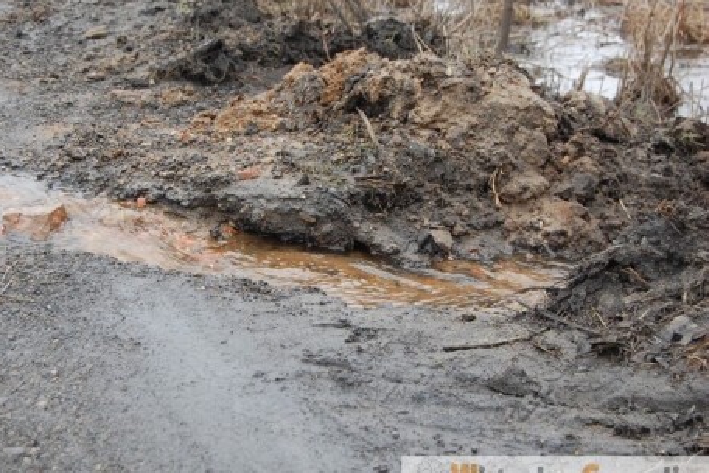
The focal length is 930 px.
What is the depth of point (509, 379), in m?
3.705
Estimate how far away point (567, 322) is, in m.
4.109
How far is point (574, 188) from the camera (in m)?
6.195
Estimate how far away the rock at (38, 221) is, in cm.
546.1
